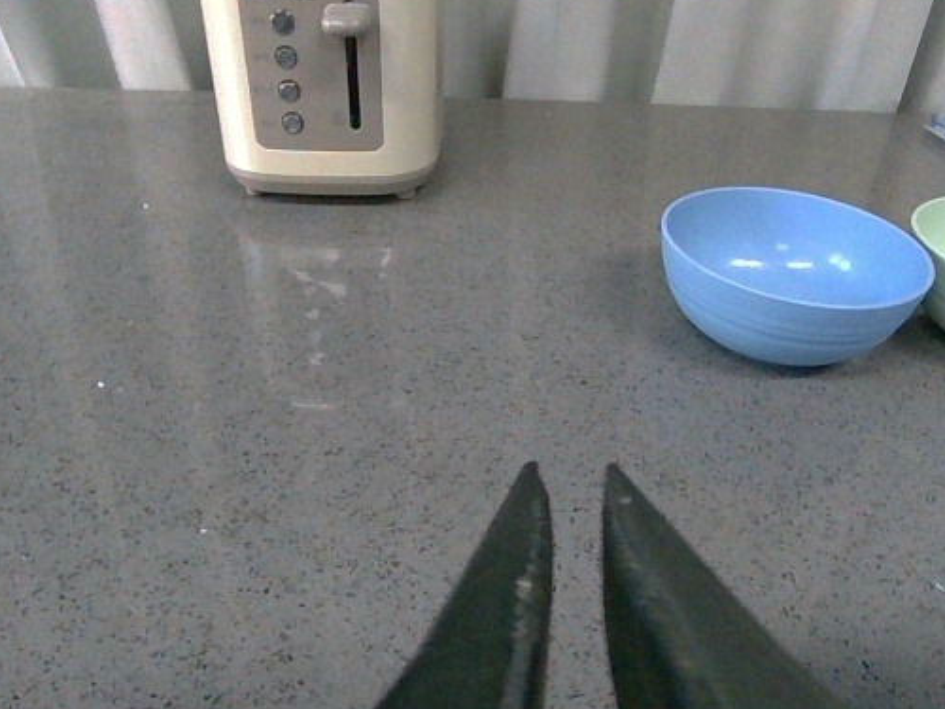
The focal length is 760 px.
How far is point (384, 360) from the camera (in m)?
0.382
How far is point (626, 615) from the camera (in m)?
0.084
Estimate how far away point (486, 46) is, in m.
0.770
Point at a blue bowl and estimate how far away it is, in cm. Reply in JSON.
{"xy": [789, 276], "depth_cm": 44.1}
